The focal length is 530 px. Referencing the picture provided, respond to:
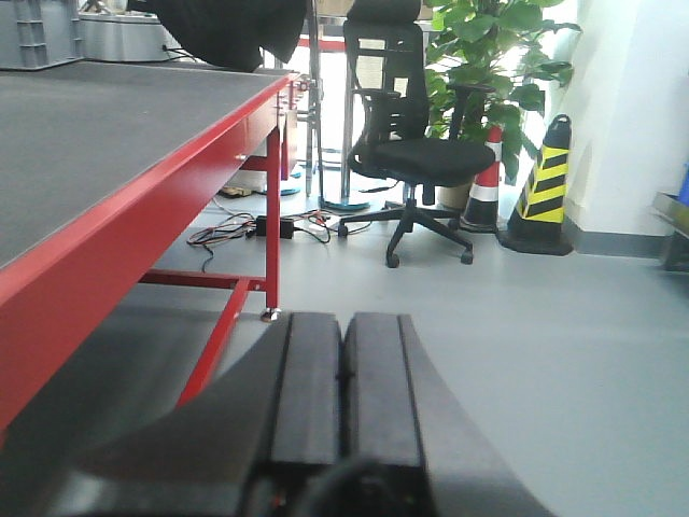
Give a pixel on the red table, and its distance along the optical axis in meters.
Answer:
(151, 205), 0.610 meters

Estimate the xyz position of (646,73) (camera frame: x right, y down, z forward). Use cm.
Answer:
(130.0, -66.3, 222.2)

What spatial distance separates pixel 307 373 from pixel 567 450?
145.4cm

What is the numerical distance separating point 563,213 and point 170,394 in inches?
81.96

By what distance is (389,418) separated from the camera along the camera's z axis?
85 mm

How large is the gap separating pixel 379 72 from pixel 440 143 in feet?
1.830

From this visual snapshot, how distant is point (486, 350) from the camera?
5.654 ft

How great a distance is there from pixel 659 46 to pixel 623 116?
29.8 cm

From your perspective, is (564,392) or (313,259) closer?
(564,392)

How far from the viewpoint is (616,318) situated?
1959 mm

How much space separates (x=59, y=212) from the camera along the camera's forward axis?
57.6cm

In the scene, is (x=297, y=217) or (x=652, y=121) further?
(x=297, y=217)

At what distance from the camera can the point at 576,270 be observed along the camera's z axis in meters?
2.334

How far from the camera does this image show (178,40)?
1.800 m

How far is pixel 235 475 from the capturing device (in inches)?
2.58

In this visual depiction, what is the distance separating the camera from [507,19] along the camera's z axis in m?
2.482

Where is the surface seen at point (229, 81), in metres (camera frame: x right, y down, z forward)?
(-0.300, -0.444, 1.555)

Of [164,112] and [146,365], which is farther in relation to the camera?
[146,365]
